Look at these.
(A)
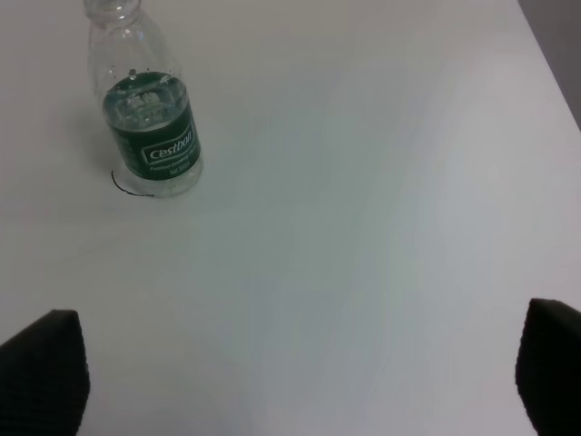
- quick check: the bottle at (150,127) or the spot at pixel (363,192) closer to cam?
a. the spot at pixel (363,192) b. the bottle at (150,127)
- b
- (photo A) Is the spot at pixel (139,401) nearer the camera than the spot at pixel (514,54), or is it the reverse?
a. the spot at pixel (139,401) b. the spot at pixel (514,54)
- a
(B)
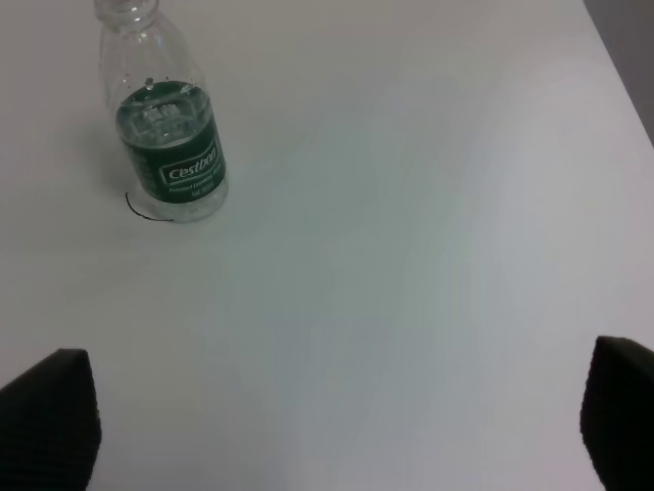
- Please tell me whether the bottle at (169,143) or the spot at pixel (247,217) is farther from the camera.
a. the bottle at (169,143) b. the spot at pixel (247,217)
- b
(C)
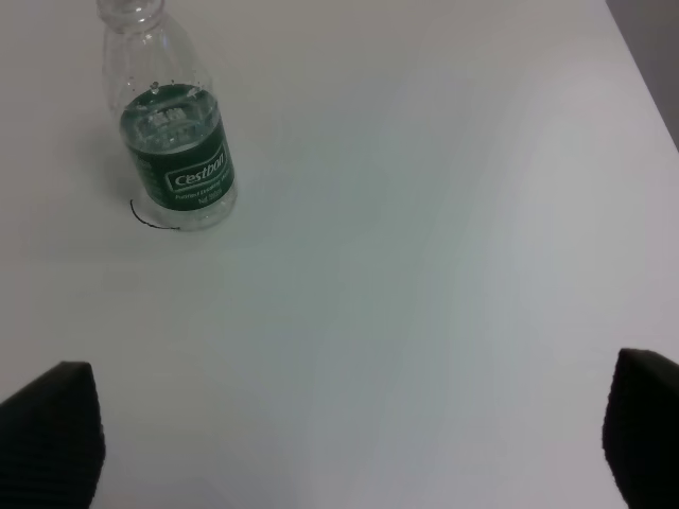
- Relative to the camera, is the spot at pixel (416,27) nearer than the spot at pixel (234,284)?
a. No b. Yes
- a
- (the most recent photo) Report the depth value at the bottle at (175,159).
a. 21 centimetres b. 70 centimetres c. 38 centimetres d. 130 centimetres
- c
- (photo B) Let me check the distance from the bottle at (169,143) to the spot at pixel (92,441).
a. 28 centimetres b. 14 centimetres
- a
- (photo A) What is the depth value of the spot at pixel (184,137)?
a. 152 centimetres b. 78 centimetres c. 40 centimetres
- c
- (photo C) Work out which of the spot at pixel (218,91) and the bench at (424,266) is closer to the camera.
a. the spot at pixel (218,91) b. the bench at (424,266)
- b
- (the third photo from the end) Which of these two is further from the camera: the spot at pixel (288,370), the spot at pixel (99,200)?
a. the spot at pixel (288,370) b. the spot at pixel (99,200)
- b
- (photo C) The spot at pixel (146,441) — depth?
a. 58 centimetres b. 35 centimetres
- b
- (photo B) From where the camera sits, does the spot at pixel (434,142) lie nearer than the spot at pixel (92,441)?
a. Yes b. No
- b
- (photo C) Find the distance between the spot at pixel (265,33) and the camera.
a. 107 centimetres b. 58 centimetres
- b
